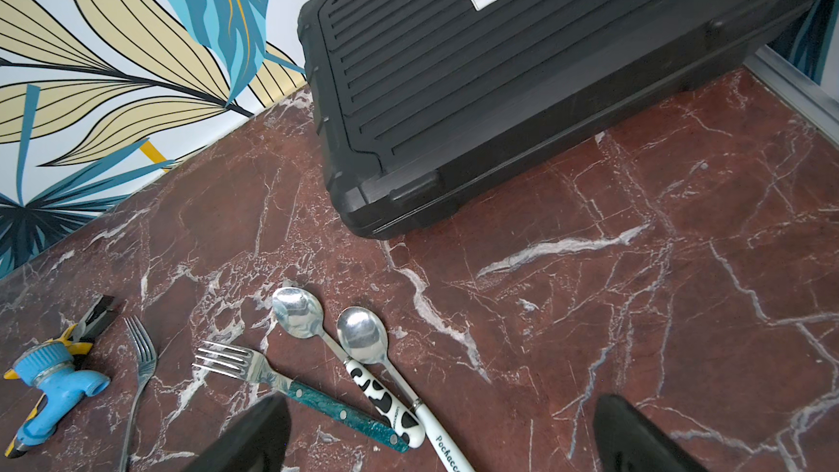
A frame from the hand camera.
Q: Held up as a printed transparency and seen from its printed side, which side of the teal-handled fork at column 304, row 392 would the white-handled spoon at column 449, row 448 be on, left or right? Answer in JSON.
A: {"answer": "right"}
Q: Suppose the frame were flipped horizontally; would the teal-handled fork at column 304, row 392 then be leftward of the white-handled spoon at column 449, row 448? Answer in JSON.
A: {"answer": "no"}
